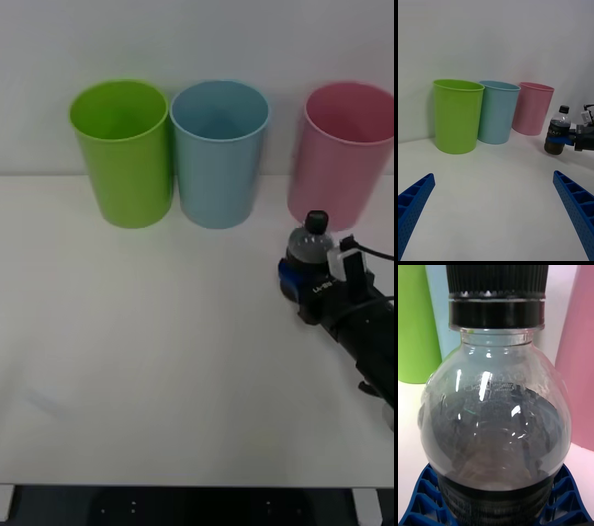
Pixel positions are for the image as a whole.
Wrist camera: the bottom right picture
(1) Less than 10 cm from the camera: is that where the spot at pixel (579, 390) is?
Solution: No
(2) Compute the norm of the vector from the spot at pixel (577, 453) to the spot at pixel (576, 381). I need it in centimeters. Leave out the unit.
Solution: 10.2
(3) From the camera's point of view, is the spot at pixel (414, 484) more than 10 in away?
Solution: No
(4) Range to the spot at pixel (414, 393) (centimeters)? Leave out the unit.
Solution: 34.0
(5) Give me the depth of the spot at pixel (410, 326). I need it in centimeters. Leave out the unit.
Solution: 30.0
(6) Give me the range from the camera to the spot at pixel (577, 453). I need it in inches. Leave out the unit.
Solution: 8.8
